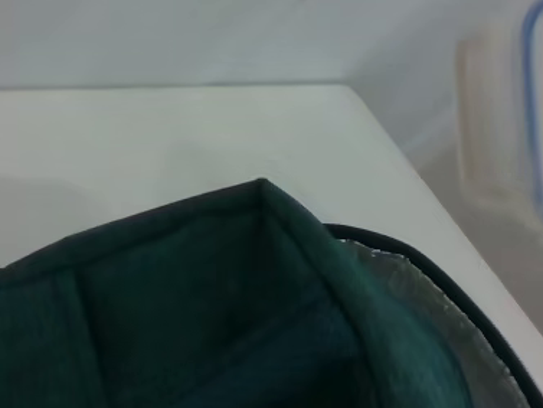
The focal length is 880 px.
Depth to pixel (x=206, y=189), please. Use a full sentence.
The depth of pixel (x=206, y=189) is 597 mm.
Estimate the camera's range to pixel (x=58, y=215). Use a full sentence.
From the viewpoint of this photo, pixel (x=58, y=215) is 474 mm away.
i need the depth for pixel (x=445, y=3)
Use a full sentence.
From the viewpoint of this photo, pixel (x=445, y=3) is 844 mm away.
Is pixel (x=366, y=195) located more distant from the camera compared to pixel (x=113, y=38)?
Yes
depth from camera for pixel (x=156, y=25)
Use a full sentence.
The scene depth at pixel (x=156, y=25) is 545 mm.
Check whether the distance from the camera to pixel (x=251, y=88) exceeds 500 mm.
Yes
